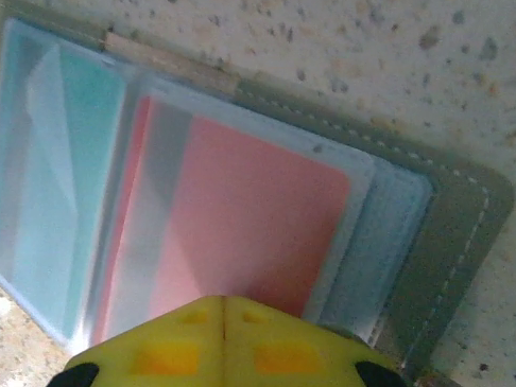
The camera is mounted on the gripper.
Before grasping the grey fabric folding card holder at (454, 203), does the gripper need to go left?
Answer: no
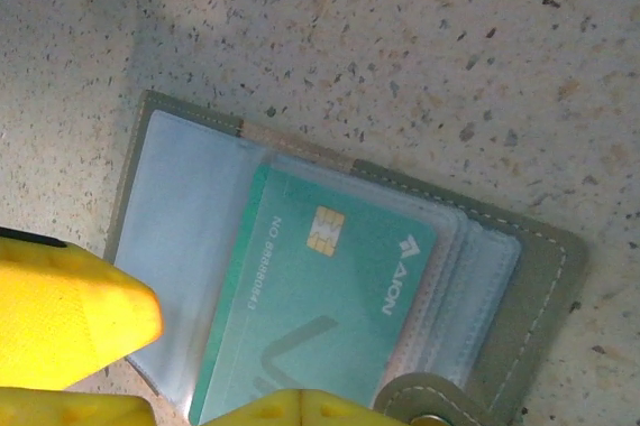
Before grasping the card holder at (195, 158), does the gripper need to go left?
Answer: yes
